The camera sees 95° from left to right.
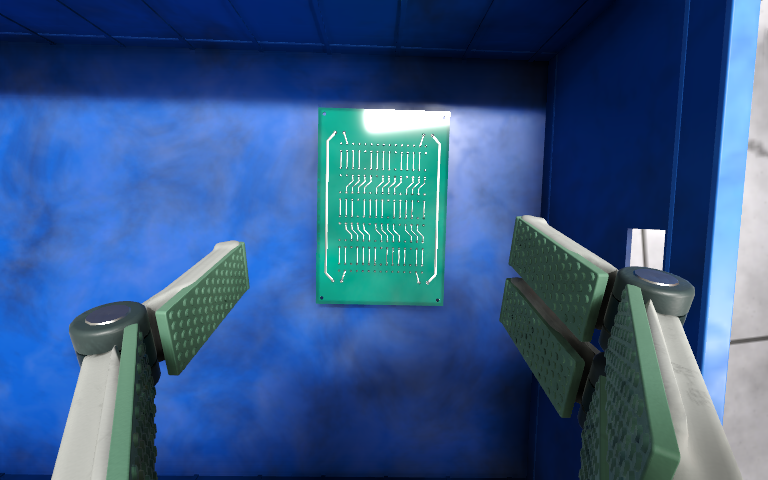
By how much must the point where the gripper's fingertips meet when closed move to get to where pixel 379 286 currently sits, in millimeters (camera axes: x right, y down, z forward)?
(-1, 22, 129)

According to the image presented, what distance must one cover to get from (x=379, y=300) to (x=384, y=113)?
158mm

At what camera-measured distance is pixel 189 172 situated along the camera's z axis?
31.9 centimetres

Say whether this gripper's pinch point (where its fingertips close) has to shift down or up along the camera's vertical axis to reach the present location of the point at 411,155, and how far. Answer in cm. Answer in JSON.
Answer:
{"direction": "up", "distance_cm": 8.9}

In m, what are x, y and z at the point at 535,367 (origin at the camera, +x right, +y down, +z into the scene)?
(0.065, 0.055, 0.153)

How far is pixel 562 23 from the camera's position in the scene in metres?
0.258

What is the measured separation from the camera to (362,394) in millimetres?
336

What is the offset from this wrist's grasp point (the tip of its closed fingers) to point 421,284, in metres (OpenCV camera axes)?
(0.035, 0.020, 0.130)

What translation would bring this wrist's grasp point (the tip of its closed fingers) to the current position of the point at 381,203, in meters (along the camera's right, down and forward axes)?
(0.001, -0.049, 0.125)

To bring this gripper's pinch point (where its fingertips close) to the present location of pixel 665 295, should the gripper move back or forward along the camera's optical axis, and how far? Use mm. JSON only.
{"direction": "back", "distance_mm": 74}

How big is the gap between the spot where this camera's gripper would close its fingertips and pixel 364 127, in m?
0.165

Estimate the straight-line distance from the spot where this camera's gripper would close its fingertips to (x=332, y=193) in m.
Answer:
0.142

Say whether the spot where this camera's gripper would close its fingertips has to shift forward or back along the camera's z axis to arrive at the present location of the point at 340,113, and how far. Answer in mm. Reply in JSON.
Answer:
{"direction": "forward", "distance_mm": 119}

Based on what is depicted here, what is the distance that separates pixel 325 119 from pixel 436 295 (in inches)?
6.93

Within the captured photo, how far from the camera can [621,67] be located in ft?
0.732

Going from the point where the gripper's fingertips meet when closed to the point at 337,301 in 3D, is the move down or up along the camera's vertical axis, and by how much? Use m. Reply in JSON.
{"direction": "down", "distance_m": 0.035}

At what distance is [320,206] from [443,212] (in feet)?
0.343

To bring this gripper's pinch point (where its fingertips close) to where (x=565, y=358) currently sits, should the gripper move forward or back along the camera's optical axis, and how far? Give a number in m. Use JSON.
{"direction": "back", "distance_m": 0.044}

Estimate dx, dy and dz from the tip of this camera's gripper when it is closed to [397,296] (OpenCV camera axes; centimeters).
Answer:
(1.4, 3.0, 13.0)

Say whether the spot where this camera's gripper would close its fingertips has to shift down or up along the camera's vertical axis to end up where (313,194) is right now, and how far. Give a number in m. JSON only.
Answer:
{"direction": "up", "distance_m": 0.060}
